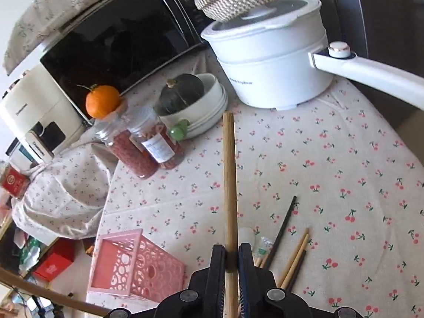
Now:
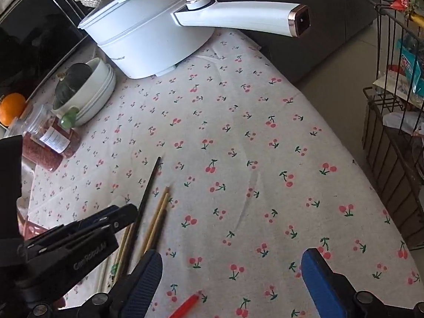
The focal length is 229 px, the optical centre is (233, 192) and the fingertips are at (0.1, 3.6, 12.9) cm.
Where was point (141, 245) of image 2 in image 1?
[277, 280]
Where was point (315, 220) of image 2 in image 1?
out of view
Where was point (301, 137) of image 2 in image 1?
[423, 202]
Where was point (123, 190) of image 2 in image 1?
[251, 221]
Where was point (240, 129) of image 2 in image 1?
[375, 186]
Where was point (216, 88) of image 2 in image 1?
[346, 139]
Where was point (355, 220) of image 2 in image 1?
out of view
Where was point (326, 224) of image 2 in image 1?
out of view
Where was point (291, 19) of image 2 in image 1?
out of view
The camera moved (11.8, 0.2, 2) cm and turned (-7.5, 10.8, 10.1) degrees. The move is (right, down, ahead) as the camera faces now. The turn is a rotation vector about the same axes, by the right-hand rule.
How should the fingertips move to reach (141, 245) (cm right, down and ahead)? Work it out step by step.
In image 1: (277, 280)
Lens distortion: too large to triangulate
Estimated depth ≈ 24.2 cm
Right of the camera ≈ -10.4 cm
Down from the camera ≈ 6.0 cm
Offset = (right, down, depth) − fingertips = (-10.4, 6.0, 24.2) − (0.1, 3.6, 12.9) = (-10.5, 2.4, 11.3) cm
Between the fingers? no
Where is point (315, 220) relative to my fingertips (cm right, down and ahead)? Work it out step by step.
In image 1: out of view, so can't triangulate
Estimated depth ≈ 19.1 cm
Right of the camera ≈ 7.2 cm
Down from the camera ≈ 2.5 cm
Offset = (right, down, depth) − fingertips = (7.2, 2.5, 19.1) − (0.1, 3.6, 12.9) = (7.1, -1.1, 6.2) cm
Between the fingers? no
